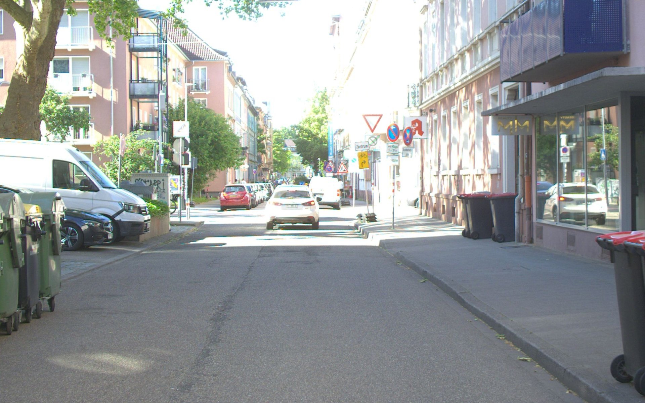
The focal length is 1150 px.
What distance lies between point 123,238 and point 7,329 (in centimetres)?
1632

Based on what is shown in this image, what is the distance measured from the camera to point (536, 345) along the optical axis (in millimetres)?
10352

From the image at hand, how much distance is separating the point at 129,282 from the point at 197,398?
1032cm

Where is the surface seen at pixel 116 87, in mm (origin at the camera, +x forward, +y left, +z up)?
(67801, 12000, 6419)

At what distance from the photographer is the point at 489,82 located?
3074cm

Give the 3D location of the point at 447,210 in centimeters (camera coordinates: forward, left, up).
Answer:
(4005, -444, -45)

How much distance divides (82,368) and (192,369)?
0.94 m

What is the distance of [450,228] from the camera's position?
33812 mm

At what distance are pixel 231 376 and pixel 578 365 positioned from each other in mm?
2766

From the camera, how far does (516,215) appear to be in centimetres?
2503

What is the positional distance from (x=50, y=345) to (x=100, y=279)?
7.89 meters

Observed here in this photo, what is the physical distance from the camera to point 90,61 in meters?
68.1

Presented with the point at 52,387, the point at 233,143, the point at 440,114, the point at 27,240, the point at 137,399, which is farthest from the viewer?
the point at 233,143

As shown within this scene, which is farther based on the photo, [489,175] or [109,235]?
[489,175]

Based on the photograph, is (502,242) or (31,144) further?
(31,144)

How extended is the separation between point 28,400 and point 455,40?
31.7 meters

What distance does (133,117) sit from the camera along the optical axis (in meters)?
67.8

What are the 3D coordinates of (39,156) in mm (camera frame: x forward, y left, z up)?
(28907, 7066, 1027)

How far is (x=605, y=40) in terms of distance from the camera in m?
16.6

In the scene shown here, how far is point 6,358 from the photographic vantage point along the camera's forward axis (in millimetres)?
10446

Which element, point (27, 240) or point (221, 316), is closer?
point (27, 240)

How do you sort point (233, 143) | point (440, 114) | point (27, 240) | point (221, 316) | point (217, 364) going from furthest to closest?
1. point (233, 143)
2. point (440, 114)
3. point (221, 316)
4. point (27, 240)
5. point (217, 364)

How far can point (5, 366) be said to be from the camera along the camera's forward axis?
9974 mm
